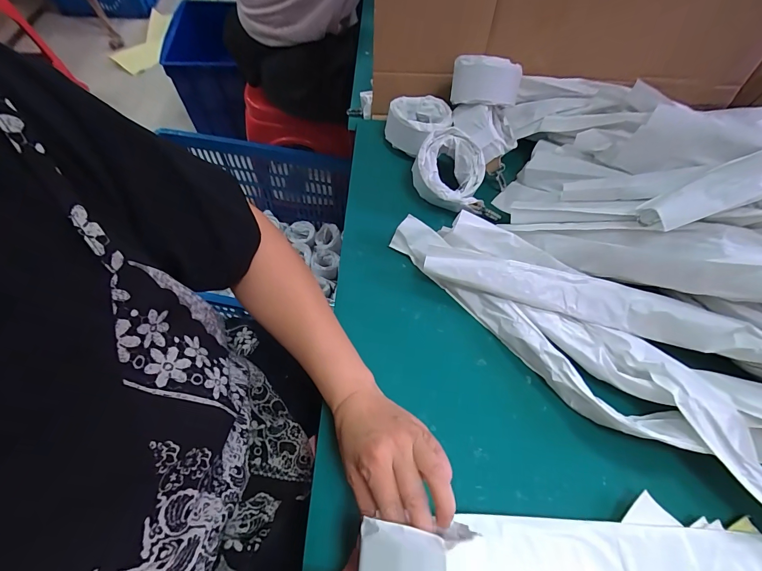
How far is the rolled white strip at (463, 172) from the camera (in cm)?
47.4
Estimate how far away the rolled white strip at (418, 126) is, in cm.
51.3
